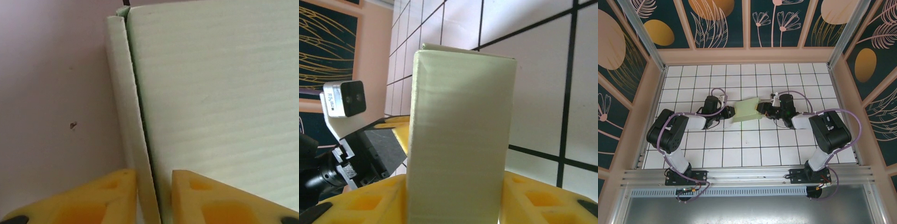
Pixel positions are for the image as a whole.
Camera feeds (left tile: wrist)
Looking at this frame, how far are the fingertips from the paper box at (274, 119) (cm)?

5.0

